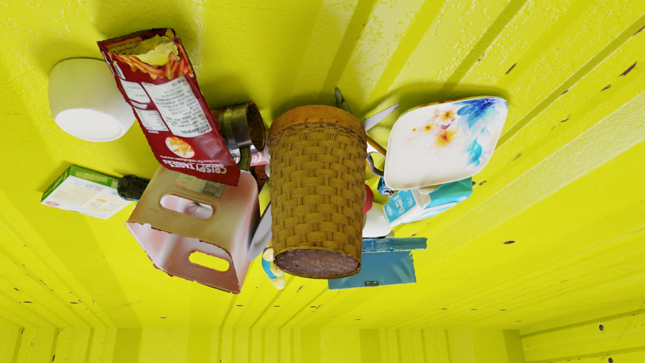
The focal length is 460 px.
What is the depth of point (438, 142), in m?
0.722
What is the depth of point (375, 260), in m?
1.026
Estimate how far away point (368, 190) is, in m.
0.811
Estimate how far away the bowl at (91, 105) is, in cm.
61.3
